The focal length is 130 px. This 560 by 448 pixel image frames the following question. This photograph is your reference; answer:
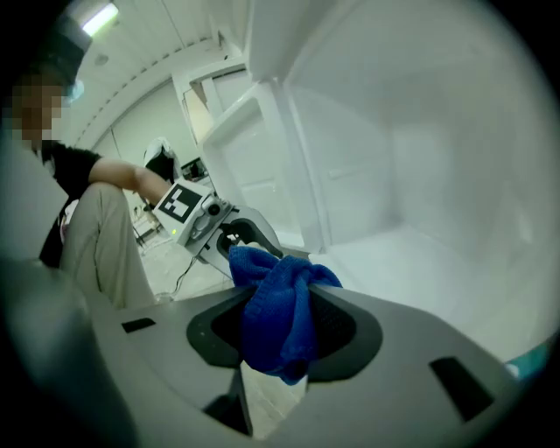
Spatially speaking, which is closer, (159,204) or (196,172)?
(159,204)

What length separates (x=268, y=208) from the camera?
34.9 cm

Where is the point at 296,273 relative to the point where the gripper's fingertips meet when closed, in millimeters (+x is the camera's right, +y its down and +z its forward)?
(19, -10, -4)

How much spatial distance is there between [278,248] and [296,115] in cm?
19.3

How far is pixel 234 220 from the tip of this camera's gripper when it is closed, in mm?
123

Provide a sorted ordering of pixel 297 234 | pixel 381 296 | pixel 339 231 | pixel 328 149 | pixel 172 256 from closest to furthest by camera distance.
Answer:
pixel 381 296, pixel 328 149, pixel 339 231, pixel 297 234, pixel 172 256

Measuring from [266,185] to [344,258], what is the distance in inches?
8.97

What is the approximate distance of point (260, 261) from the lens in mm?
104

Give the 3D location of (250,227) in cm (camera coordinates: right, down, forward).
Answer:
(-4.7, 1.0, 19.9)

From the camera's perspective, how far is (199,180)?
2.200m

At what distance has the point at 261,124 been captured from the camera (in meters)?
0.218

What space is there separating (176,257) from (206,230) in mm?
716

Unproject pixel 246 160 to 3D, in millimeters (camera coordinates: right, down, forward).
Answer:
(-85, -144, 298)

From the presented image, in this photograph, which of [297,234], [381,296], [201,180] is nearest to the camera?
[381,296]

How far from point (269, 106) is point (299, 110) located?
0.166 feet

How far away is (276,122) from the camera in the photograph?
17.7cm

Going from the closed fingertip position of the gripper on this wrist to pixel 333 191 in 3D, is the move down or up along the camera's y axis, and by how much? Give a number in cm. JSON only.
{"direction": "up", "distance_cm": 10.1}

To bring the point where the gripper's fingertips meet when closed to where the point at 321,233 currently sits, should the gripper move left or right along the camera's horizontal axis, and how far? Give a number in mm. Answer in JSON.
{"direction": "right", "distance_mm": 85}

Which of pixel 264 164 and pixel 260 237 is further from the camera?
pixel 264 164

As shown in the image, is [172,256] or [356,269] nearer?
[356,269]

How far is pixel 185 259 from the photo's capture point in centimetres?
59.0

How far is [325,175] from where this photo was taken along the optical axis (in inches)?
7.68

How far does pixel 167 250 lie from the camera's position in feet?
2.623

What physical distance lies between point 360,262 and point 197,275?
21.27 inches

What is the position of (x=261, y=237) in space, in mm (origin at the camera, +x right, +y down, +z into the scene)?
(-30, 25, 191)

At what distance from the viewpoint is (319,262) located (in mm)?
270

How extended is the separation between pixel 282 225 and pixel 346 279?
0.663 feet
